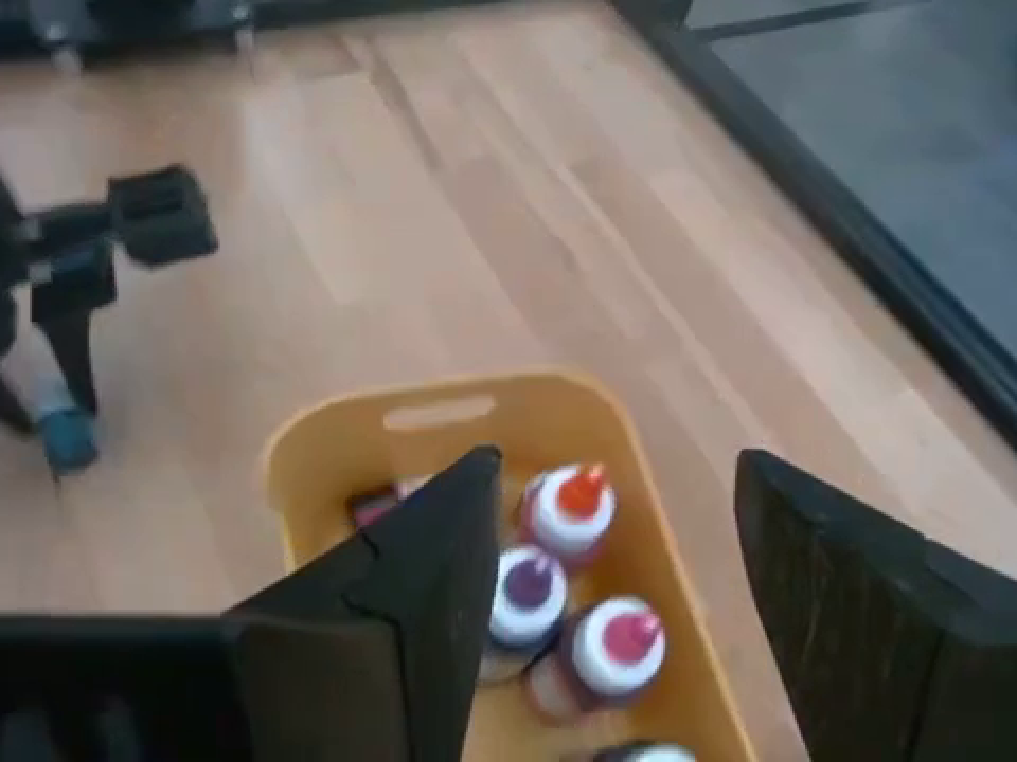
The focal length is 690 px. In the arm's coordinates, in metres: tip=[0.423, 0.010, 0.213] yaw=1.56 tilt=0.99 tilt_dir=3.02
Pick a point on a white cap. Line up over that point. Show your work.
White cap: pixel (613, 676)
Going straight down, the gripper lands at: (494, 729)
Offset right in the image ~ 0.028 m
Offset up in the image ~ 0.001 m
Image right, in the arm's axes = (cos(yaw), sin(yaw)) = (cos(1.56), sin(1.56)) = (0.011, 1.000)
Image up, in the arm's axes = (-sin(yaw), cos(yaw)) = (-1.000, 0.011)
Move = offset right * image right + offset up * image up = 0.028 * (0.011, 1.000) + 0.001 * (-1.000, 0.011) = (-0.001, 0.028) m
New position = tip + move = (0.423, 0.010) + (-0.001, 0.028) = (0.422, 0.038) m
Distance to move = sqrt((-0.001)**2 + 0.028**2) = 0.028 m
Lined up before the move (within 0.02 m)? 0.028 >= 0.02, so no
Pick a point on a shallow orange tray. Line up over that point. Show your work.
Shallow orange tray: pixel (378, 437)
Going straight down, the gripper lands at: (494, 729)
Offset right in the image ~ -0.059 m
Offset up in the image ~ 0.095 m
Image right, in the arm's axes = (cos(yaw), sin(yaw)) = (cos(1.56), sin(1.56)) = (0.011, 1.000)
Image up, in the arm's axes = (-sin(yaw), cos(yaw)) = (-1.000, 0.011)
Move = offset right * image right + offset up * image up = -0.059 * (0.011, 1.000) + 0.095 * (-1.000, 0.011) = (-0.096, -0.058) m
New position = tip + move = (0.423, 0.010) + (-0.096, -0.058) = (0.327, -0.048) m
Distance to move = sqrt((-0.096)**2 + (-0.058)**2) = 0.112 m
Lined up before the move (within 0.02 m)? 0.112 >= 0.02, so no
